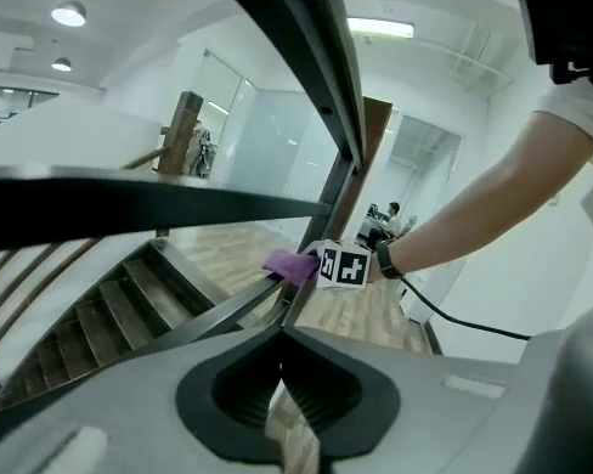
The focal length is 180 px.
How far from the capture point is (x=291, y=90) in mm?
2529

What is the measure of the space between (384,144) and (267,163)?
1778 mm

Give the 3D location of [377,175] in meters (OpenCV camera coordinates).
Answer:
(1.078, -0.808, 2.300)

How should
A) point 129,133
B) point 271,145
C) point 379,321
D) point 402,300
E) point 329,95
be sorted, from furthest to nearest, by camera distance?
point 271,145 → point 402,300 → point 379,321 → point 129,133 → point 329,95

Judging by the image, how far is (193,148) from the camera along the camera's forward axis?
3.613 metres

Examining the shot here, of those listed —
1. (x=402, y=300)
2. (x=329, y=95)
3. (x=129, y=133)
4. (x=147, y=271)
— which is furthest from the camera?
(x=402, y=300)

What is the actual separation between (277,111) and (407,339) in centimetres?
349.0

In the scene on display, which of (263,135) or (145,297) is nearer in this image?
(145,297)

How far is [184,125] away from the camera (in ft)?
3.653

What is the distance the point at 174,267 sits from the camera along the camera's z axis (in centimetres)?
111.2

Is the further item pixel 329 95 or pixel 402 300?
pixel 402 300

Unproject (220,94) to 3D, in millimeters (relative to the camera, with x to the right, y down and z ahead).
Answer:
(-1128, -2243, 2279)

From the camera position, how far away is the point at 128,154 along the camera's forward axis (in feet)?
3.034

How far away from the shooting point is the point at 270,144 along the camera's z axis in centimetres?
281.9

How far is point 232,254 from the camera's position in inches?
65.80

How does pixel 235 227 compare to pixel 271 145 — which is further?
pixel 271 145

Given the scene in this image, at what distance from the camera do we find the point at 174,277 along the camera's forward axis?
44.26 inches

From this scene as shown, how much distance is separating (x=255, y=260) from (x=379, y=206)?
4527mm

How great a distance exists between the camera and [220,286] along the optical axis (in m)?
1.170

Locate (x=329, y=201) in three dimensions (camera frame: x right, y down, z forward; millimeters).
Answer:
(98, -104, 529)

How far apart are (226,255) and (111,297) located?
39.52 inches

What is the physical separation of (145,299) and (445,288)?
8.353 ft

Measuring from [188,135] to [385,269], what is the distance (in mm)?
1577
